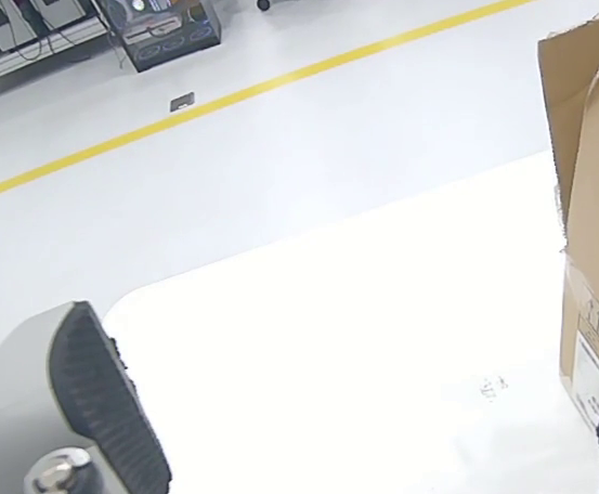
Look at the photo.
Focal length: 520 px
[INFO] pixel (234, 184) distance to camera: 1.93 m
[INFO] nearer of pixel (88, 57) and pixel (428, 338): Pixel (428, 338)
[INFO] pixel (362, 328) observed depth: 0.52 m
